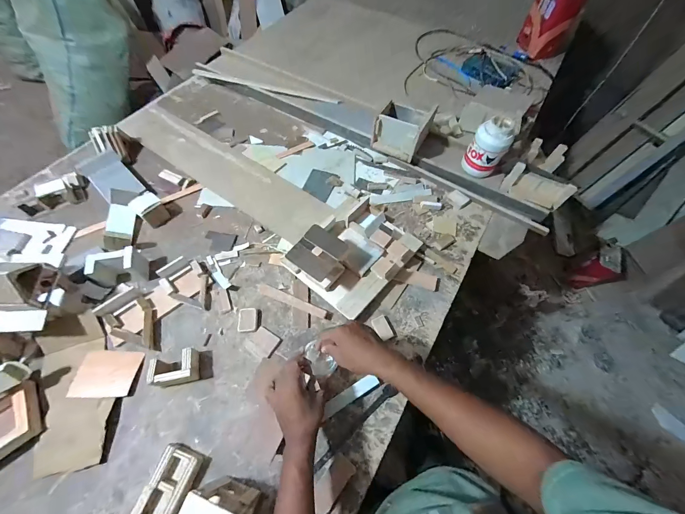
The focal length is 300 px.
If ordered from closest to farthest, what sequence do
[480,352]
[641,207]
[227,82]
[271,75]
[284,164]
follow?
1. [284,164]
2. [227,82]
3. [271,75]
4. [480,352]
5. [641,207]

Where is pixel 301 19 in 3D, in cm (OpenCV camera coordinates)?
(-25.2, -144.1, 179.5)

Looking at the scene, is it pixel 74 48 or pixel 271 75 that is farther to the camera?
pixel 74 48

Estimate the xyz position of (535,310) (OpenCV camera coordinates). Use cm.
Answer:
(104.0, 28.7, 159.1)

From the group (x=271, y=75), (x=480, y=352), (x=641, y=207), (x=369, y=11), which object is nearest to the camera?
(x=271, y=75)

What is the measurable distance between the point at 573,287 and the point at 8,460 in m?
2.215

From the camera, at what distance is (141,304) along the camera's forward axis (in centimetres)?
67.4

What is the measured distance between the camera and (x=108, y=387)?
1.986ft

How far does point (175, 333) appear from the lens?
0.676 metres

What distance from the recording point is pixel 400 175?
93.1 centimetres

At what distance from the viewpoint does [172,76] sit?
2291mm

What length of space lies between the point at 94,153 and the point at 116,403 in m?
0.742

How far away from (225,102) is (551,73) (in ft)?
4.380

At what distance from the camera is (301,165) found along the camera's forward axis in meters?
0.936

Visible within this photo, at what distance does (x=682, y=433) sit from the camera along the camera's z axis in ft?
4.314

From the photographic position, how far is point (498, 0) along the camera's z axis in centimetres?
135.7

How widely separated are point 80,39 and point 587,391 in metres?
3.398

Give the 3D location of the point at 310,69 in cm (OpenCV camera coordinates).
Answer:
(-21.4, -124.4, 195.7)

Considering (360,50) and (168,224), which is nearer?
(168,224)

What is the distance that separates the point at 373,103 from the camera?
1.984m

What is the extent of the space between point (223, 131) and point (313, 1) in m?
1.321

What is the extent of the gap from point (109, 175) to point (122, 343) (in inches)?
20.15

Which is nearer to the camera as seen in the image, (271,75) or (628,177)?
(271,75)
